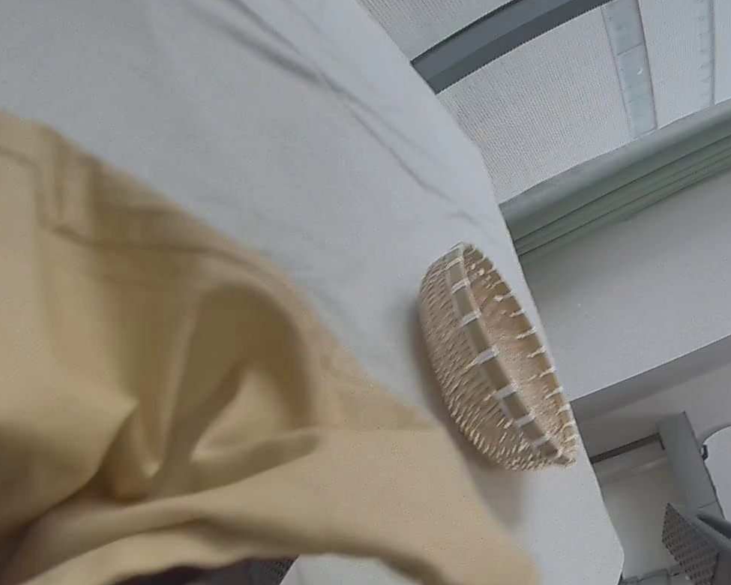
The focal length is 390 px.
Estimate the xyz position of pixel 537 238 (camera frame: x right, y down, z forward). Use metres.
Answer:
(0.783, -0.264, 1.668)

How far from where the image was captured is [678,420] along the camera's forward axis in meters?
1.459

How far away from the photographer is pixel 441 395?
0.355 m

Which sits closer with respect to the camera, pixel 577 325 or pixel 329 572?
pixel 329 572

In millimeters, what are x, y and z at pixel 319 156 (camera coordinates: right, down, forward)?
(-51, -138, 396)

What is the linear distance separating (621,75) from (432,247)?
1265 millimetres

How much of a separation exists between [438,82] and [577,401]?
1.447 metres

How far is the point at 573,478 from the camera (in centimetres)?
56.8

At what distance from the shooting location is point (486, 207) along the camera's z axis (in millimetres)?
1030

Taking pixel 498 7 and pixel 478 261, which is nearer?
pixel 478 261

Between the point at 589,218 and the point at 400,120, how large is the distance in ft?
4.232

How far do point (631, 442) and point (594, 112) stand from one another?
5.851ft

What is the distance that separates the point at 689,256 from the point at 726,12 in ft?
3.484

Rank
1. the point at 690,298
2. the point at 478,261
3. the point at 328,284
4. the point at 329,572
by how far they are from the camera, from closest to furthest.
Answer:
the point at 329,572, the point at 328,284, the point at 478,261, the point at 690,298

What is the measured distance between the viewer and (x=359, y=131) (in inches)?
20.12

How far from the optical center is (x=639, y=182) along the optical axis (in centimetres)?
140.7

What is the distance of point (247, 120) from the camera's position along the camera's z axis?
32.2 cm

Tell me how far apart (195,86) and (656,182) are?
1.831 metres

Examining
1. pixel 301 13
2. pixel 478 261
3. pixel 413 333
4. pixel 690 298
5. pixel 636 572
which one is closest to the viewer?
pixel 413 333

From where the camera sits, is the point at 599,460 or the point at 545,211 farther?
the point at 599,460

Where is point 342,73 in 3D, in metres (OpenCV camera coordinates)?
(-0.046, -0.317, 0.539)

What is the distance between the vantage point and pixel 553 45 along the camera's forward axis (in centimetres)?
106.8

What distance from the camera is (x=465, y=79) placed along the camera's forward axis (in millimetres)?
1192
